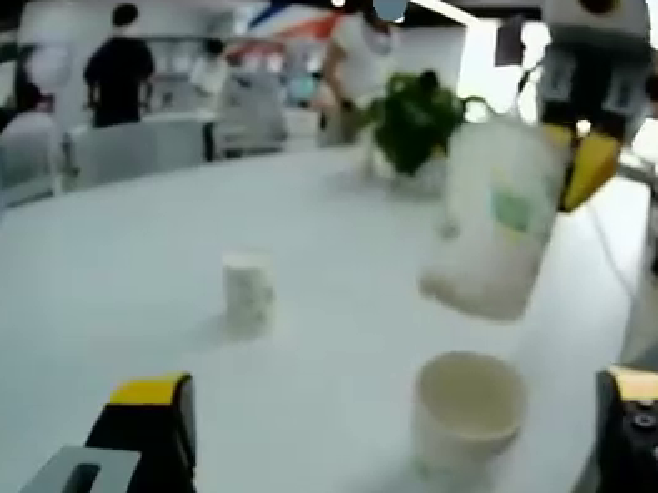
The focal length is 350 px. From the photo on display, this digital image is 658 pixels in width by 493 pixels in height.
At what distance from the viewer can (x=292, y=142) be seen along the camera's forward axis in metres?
2.680

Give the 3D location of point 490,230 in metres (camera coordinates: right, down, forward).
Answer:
(0.070, -0.006, 0.142)

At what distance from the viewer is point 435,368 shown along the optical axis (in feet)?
0.696

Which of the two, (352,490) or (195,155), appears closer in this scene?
(352,490)

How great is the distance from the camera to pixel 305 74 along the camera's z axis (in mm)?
5222

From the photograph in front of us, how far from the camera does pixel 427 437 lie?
0.188 meters

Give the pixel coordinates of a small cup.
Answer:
(250, 288)

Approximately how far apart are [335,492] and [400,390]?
0.420 ft

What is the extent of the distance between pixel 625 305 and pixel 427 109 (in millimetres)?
596

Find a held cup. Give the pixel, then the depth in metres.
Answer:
(495, 222), 0.142 metres

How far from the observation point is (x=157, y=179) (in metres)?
1.009

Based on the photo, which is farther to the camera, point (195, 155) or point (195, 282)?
point (195, 155)

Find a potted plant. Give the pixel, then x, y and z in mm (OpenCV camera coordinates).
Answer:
(412,122), at (186, -285, 763)

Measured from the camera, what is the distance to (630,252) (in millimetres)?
591

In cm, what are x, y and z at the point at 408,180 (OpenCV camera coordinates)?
(20.7, -17.1, 89.8)

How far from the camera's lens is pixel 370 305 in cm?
45.6

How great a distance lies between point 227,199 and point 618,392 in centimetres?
85.3

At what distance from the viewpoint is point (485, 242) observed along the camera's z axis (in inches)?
5.59

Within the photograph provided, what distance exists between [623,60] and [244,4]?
5.709 meters

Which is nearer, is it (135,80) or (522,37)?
(522,37)
